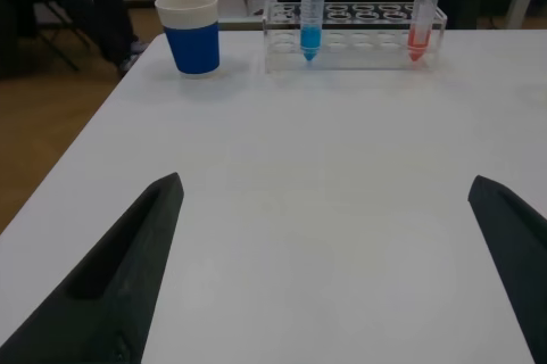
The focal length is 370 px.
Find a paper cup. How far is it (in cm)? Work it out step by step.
Pixel: (188, 14)
Opposite edges: (167, 38), (217, 35)
Size in pixels = √((217 − 167)² + (38 − 35)²) = 50 px
Actual size ≈ 6.2 cm
Distance = focal length × actual size / size in pixels = 370 × 6.2 / 50 = 45.9 cm
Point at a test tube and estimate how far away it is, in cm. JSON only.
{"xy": [309, 36], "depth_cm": 48.5}
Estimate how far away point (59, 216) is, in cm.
31.1
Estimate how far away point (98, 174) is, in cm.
35.3
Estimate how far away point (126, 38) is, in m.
2.104
